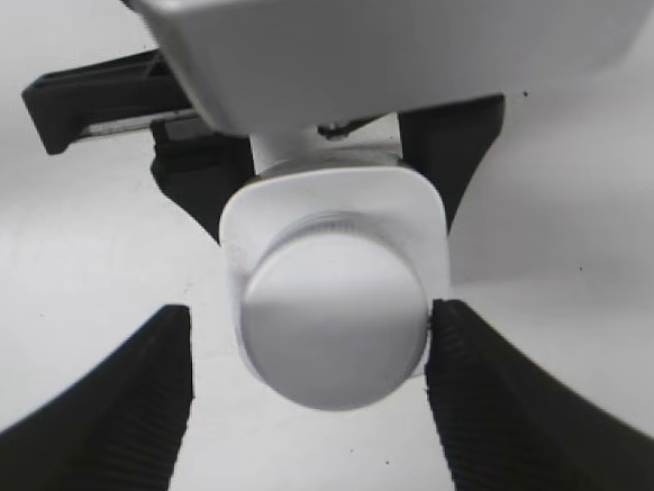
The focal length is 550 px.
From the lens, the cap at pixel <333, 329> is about 0.11 m away.
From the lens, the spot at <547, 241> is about 0.22 m away.
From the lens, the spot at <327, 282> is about 0.10 m away.
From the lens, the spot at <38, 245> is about 0.24 m away.
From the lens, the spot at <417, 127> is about 0.15 m away.
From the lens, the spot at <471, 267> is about 0.23 m away.
